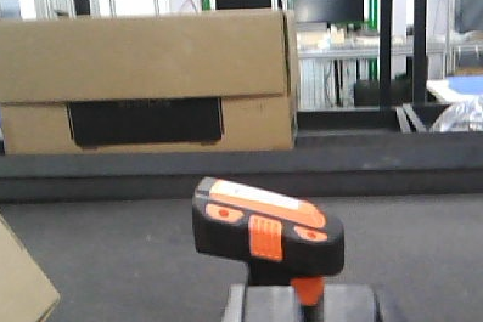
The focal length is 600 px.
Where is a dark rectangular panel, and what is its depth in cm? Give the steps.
Location: (146, 122)
Opposite edges: (70, 124), (220, 118)
Span in the image = √((220 - 70)² + (124 - 118)²) = 150 px
Physical span ≈ 25.0 cm
Depth = focal length × physical span / span in the image = 600 × 25.0 / 150 = 100.0 cm
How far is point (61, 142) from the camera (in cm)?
100.6
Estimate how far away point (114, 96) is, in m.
0.98
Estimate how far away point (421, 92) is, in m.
2.16
